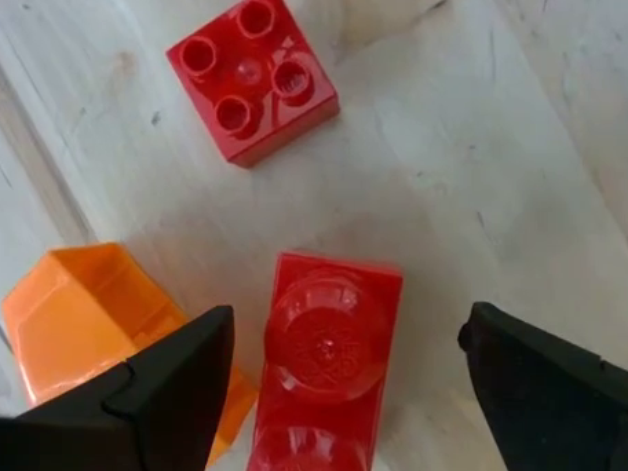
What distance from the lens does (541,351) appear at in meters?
0.078

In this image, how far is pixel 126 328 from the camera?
10.5 cm

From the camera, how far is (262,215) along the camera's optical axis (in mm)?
128

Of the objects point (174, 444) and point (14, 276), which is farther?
point (14, 276)

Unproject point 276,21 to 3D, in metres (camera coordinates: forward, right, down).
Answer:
(0.103, -0.009, -0.049)

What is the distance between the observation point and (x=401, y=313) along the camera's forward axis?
0.126 m

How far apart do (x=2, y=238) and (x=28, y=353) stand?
0.051m

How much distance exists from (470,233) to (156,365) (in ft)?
0.290

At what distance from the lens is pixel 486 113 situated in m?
0.121

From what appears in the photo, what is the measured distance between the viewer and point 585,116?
0.119 meters

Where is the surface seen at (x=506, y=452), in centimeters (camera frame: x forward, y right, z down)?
(8.7, 3.8, 4.3)

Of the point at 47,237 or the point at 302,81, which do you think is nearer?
the point at 302,81

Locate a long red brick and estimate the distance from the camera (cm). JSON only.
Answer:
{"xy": [325, 364], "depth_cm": 9.1}

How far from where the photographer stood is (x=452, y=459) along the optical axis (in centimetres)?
12.7

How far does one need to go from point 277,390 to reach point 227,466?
53 millimetres

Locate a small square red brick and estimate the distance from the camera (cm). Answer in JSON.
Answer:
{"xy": [252, 75], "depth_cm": 10.6}

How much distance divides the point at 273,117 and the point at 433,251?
5.6 cm

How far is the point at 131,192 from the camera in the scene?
131 millimetres

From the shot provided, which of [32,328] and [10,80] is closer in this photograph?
[32,328]
